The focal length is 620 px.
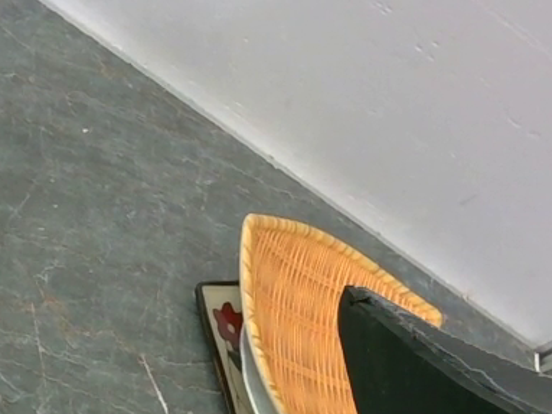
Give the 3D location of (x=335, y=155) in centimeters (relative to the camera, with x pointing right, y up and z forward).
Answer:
(6.0, 5.5, 69.0)

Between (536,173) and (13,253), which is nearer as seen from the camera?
(13,253)

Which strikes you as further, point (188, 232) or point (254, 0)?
point (254, 0)

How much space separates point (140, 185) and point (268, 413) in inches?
9.36

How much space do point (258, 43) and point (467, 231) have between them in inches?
11.79

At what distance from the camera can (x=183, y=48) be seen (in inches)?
25.72

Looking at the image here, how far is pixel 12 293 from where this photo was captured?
0.42 metres

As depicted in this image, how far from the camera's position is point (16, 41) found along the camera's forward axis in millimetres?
567

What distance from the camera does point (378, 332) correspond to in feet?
0.41

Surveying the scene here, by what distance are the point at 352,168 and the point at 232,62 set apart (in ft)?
0.56

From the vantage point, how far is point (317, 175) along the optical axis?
70.0cm

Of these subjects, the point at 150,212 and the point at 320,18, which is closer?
the point at 150,212

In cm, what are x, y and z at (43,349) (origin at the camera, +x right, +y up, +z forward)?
(-15.9, -9.8, 40.5)

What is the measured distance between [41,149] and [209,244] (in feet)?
0.55

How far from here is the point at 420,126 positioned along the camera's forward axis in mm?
651

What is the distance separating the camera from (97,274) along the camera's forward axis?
46.6 centimetres

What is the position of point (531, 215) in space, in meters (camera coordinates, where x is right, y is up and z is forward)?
(0.253, -0.010, 0.683)

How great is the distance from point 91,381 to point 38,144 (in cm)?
21.2

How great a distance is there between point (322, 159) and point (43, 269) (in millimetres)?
349

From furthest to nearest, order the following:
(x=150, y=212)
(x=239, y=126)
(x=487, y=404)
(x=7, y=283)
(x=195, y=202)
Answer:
1. (x=239, y=126)
2. (x=195, y=202)
3. (x=150, y=212)
4. (x=7, y=283)
5. (x=487, y=404)

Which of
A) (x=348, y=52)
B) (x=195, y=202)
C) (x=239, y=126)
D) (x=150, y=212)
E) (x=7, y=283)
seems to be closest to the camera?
(x=7, y=283)

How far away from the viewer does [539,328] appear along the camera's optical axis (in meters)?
0.76

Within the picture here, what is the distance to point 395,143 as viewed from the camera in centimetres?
66.7
